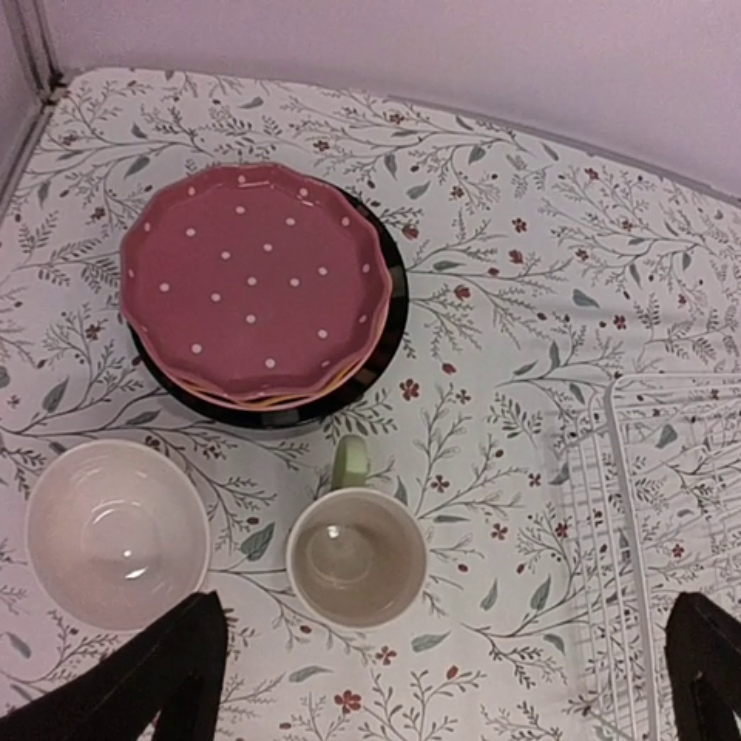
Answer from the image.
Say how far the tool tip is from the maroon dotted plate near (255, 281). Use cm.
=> About 31.5 cm from the maroon dotted plate near (255, 281).
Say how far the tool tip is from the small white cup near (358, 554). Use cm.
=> About 22.9 cm from the small white cup near (358, 554).
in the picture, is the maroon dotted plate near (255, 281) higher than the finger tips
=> Yes.
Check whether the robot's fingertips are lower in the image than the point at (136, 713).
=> No.
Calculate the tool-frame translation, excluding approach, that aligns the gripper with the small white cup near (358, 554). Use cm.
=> The in-plane displacement from the gripper axis to the small white cup near (358, 554) amounts to 5.4 cm left and 15.1 cm down.
